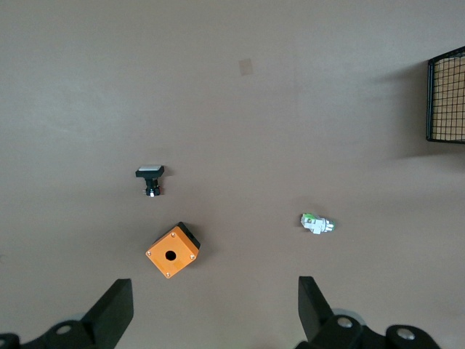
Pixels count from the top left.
A gripper closing on the orange box needs an opening of about 9.5 centimeters.
In this image, the depth of the orange box is roughly 55.0 centimeters.
